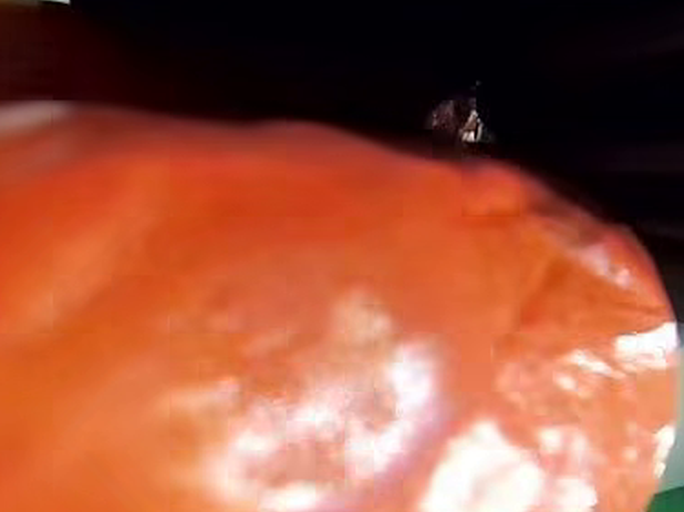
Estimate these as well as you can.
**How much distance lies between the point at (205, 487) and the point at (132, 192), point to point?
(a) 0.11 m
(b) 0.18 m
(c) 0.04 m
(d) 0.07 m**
(c) 0.04 m

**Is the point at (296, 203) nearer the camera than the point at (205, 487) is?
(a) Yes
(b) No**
(b) No

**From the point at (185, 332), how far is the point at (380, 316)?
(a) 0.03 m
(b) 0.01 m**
(a) 0.03 m

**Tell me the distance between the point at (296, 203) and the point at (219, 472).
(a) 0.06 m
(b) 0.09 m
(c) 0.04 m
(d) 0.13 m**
(c) 0.04 m

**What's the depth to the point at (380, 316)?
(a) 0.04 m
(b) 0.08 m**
(b) 0.08 m

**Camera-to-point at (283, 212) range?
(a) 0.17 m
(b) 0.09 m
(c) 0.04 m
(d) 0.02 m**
(b) 0.09 m

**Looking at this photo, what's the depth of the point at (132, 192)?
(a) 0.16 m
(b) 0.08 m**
(b) 0.08 m

